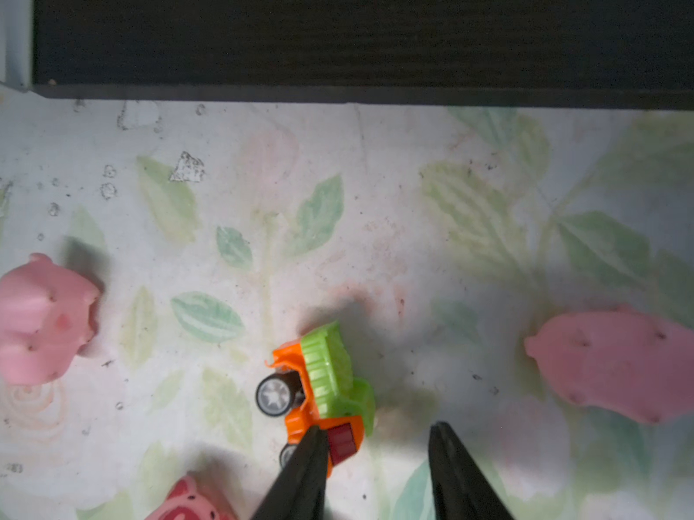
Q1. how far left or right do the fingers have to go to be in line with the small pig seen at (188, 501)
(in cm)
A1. Looks like 7.6 centimetres to the left.

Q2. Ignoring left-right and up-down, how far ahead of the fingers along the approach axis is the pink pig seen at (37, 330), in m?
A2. 0.030 metres ahead.

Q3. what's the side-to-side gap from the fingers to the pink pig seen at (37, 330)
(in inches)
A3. I'd say 5.3 inches to the left.

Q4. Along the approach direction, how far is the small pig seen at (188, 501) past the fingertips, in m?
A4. Around 0.005 metres forward.

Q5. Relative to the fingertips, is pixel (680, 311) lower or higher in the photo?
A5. In the photo, pixel (680, 311) appears higher than the fingertips.

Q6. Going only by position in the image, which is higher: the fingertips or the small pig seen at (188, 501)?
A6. The fingertips are higher in the image.

